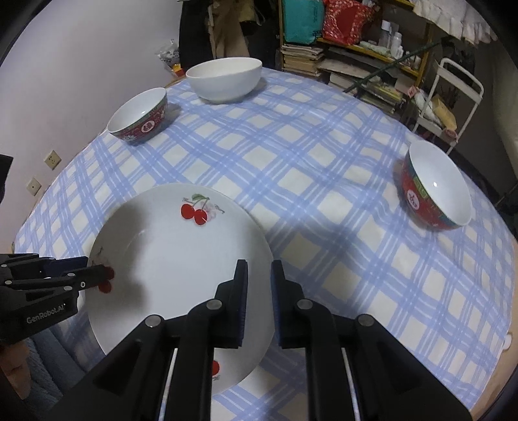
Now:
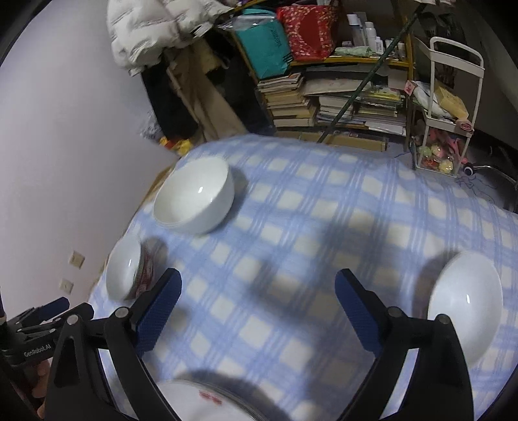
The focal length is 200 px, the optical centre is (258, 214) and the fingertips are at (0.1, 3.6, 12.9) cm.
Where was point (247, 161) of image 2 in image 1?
[269, 74]
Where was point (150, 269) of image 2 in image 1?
[163, 112]
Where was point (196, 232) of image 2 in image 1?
[215, 100]
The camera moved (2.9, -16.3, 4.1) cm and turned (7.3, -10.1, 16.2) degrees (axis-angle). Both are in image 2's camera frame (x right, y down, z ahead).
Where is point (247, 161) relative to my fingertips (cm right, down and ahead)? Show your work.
Same point in image 1: (269, 74)
Lens distortion: too large to triangulate
Estimated depth ~ 34.7 cm
Right of the camera ~ -2.0 cm
Down from the camera ~ -9.4 cm
From the fingertips = (right, down, depth) - fingertips = (-2.0, -9.4, 34.7) - (0.1, 3.6, 12.9) = (-2.1, -13.0, 21.8) cm
Is that point where the fingertips would close? no
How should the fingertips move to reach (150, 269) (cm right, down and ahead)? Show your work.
Same point in image 1: (163, 112)
Lens distortion: too large to triangulate
Estimated depth ~ 25.5 cm
Right of the camera ~ -16.0 cm
Down from the camera ~ 8.1 cm
From the fingertips = (right, down, depth) - fingertips = (-16.0, 8.1, 25.5) - (0.1, 3.6, 12.9) = (-16.1, 4.5, 12.6) cm
Is that point where the fingertips would close? no
